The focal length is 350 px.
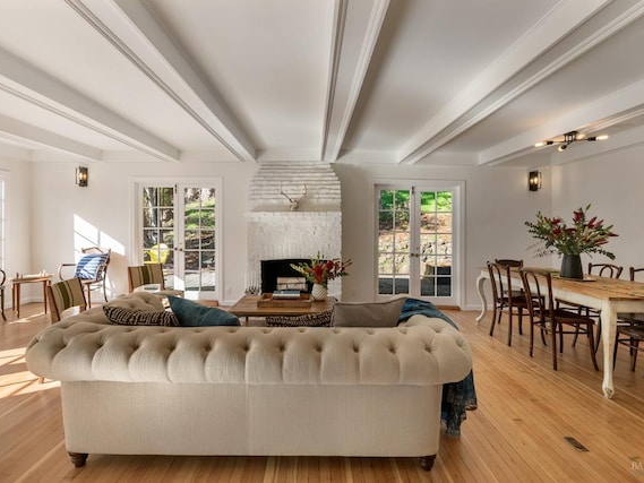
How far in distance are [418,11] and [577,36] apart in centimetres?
95

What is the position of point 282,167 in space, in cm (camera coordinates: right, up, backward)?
(-63, 116, -557)

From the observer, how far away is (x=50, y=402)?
2.56 m

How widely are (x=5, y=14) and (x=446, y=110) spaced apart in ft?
11.8

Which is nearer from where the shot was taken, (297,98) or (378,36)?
(378,36)

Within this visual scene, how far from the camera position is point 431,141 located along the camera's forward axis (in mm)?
4402

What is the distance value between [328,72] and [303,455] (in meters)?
2.46

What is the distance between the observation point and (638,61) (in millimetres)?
2775

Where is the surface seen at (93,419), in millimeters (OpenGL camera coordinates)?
(-1167, -906, -1760)

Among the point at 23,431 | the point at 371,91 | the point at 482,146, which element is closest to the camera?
the point at 23,431

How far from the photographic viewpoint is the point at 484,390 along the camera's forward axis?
2.85 metres

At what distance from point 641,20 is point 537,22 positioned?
65cm

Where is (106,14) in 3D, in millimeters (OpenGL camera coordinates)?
(-1139, 1203, -1828)

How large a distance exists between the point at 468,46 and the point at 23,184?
6.60 m

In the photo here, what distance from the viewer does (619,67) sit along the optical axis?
9.39 ft

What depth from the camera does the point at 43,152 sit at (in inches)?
219

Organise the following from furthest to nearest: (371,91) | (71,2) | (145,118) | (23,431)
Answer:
(145,118), (371,91), (23,431), (71,2)

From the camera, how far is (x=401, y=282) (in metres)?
5.99

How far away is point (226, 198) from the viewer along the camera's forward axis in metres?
5.72

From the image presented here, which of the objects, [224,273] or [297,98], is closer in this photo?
[297,98]

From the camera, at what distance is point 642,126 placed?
424cm

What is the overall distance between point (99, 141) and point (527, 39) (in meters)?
5.34

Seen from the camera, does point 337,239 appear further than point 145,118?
Yes
